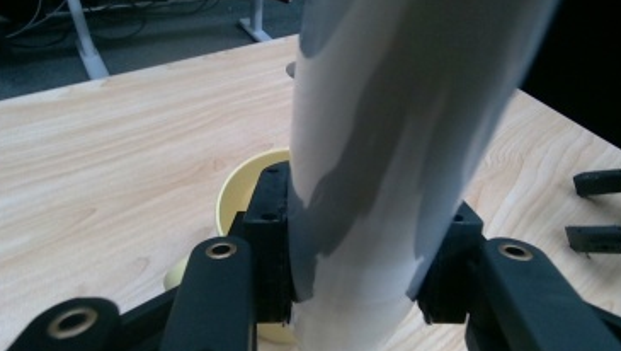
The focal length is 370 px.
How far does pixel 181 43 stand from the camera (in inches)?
66.69

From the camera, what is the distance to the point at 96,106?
1.198 ft

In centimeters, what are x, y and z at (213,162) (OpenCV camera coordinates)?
(-8.9, -1.2, 33.8)

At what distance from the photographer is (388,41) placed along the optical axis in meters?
0.040

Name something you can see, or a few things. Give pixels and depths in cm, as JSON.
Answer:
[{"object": "tube", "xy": [392, 137], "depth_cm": 4.7}]

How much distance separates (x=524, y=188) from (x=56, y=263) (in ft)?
1.358

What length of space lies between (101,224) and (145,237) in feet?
0.119

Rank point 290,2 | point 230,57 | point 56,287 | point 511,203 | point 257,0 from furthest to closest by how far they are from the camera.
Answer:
point 290,2, point 257,0, point 230,57, point 511,203, point 56,287

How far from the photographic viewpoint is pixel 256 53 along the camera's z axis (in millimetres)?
477

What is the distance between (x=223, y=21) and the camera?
6.237 ft

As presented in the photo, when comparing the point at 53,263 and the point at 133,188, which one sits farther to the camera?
the point at 133,188

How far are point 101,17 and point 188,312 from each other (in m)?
2.103

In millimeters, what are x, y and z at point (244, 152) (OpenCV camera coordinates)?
(-63, -22, 352)

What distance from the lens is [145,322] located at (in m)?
0.061

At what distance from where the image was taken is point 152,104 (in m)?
0.380

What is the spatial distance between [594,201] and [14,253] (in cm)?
51.2

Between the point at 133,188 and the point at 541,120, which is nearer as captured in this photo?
the point at 133,188

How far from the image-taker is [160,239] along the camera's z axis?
0.910 feet
